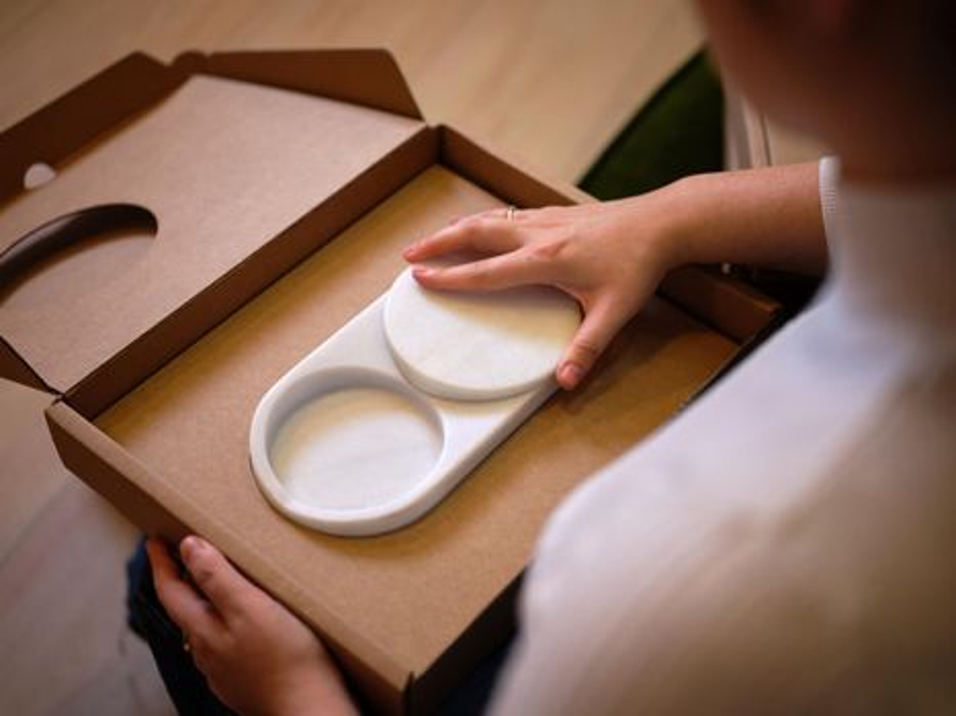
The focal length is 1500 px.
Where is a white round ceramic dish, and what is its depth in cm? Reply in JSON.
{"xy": [478, 338], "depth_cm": 87.3}
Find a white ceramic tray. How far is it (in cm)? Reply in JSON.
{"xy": [406, 404], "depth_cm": 87.8}
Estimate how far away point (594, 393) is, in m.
0.87
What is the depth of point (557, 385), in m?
0.86
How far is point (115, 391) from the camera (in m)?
0.88
